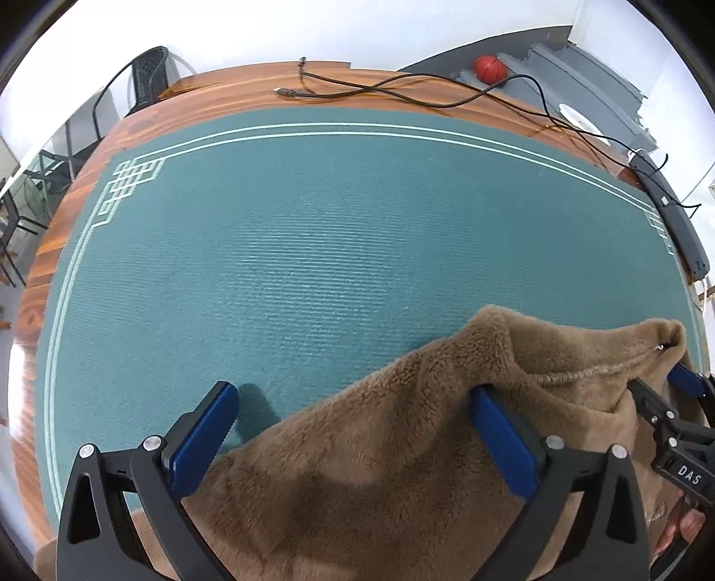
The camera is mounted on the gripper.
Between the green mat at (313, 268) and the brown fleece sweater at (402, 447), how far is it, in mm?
89
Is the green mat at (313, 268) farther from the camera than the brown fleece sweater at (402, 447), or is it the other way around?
green mat
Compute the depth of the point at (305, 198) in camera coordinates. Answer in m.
0.147
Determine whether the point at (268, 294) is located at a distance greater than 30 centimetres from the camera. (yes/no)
No
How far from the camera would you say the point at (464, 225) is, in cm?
14.5
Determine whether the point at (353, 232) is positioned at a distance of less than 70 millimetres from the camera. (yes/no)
No
